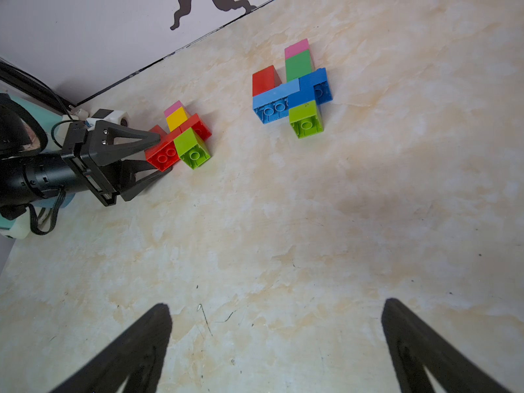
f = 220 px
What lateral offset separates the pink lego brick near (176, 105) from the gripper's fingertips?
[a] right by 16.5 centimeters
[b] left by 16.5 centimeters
b
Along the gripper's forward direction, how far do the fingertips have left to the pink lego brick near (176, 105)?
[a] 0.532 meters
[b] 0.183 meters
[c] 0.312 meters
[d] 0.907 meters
c
